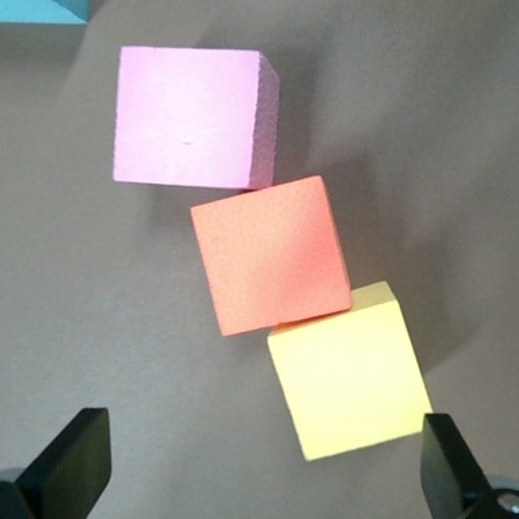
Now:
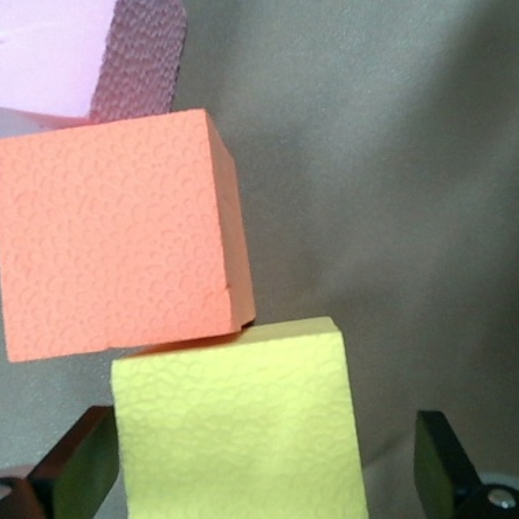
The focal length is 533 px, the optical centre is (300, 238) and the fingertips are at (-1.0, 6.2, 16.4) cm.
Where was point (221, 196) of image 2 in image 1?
[335, 227]
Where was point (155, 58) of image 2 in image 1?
[269, 124]
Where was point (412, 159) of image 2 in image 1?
[449, 167]
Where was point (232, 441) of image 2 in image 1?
[349, 369]
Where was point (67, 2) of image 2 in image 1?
[225, 114]
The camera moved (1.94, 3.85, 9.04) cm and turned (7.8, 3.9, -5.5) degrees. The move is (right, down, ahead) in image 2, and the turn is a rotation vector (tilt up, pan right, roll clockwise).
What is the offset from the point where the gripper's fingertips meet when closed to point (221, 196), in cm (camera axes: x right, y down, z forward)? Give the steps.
Same point in image 1: (335, 227)
Lens distortion: small
Without the rotation = (335, 227) rotated by (-7.8, -3.9, 5.5) degrees = (296, 301)
Parallax in y = 301 - 196 = 105 px
Pixels from centre = 301 - 238 = 63 px
Depth = (focal length * move down - pixels from centre * move ahead) / parallax = (533 * 3.85 - 63 * 9.04) / 105 = (2052.05 - 569.52) / 105 = 1482.53 / 105 = 14.1 cm
Right of the camera = (x - centre x) * depth / focal length = (221 - 300) * 14.1 / 533 = -2.1 cm
Down from the camera = (y - centre y) * depth / focal length = (196 - 238) * 14.1 / 533 = -1.1 cm
Offset = (right, down, depth) - fingertips = (-2.1, -1.1, 14.1) - (-1.0, 6.2, 16.4) = (-1.1, -7.3, -2.3) cm
Would closing now pinch that exact spot? no
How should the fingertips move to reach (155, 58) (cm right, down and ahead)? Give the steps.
Same point in image 1: (269, 124)
Lens distortion: small
Without the rotation = (269, 124) rotated by (-7.8, -3.9, 5.5) degrees = (241, 194)
Parallax in y = 194 - 58 = 136 px
Pixels from centre = 194 - 238 = -44 px
Depth = (focal length * move down - pixels from centre * move ahead) / parallax = (533 * 3.85 - (-44) * 9.04) / 136 = (2052.05 - (-397.76)) / 136 = 2449.81 / 136 = 18.0 cm
Right of the camera = (x - centre x) * depth / focal length = (155 - 300) * 18.0 / 533 = -4.9 cm
Down from the camera = (y - centre y) * depth / focal length = (58 - 238) * 18.0 / 533 = -6.1 cm
Offset = (right, down, depth) - fingertips = (-4.9, -6.1, 18.0) - (-1.0, 6.2, 16.4) = (-3.9, -12.3, 1.6) cm
Would closing now pinch that exact spot? no
